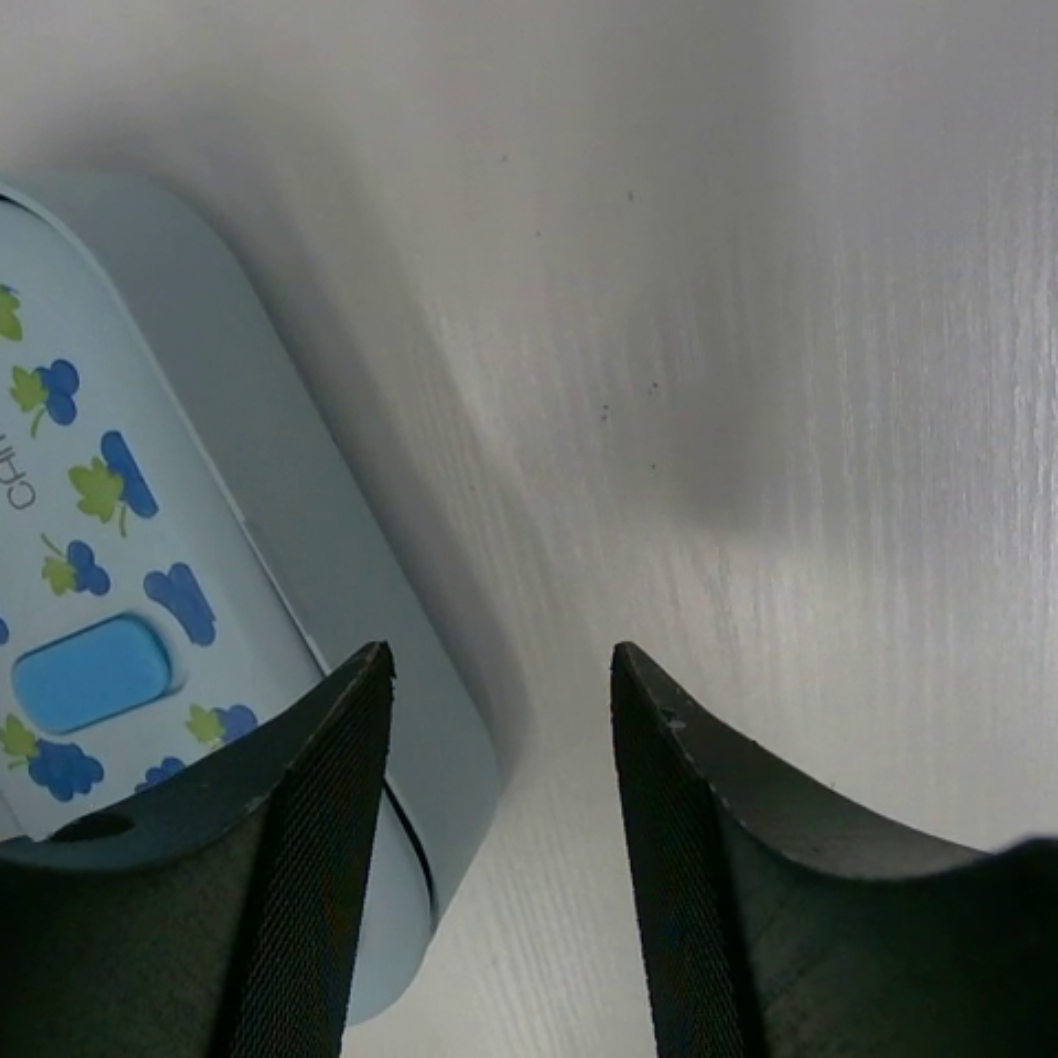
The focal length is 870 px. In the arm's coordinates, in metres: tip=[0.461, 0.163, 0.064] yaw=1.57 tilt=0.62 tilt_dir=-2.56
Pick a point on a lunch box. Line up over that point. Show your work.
Lunch box: at (100, 505)
Spot straight below the gripper: (574, 561)
Offset right in the image ≈ -0.079 m
Offset up in the image ≈ 0.019 m
Image right, in the arm's axes = (cos(yaw), sin(yaw)) = (cos(1.57), sin(1.57)) = (0.001, 1.000)
Image up, in the arm's axes = (-sin(yaw), cos(yaw)) = (-1.000, 0.001)
Move = offset right × image right + offset up × image up = -0.079 × (0.001, 1.000) + 0.019 × (-1.000, 0.001) = (-0.019, -0.079) m
New position = tip + move = (0.461, 0.163) + (-0.019, -0.079) = (0.442, 0.084) m
Distance to move = √((-0.019)² + (-0.079)²) = 0.081 m
Lined up already (within 0.02 m)? 0.081 ≥ 0.02, so no
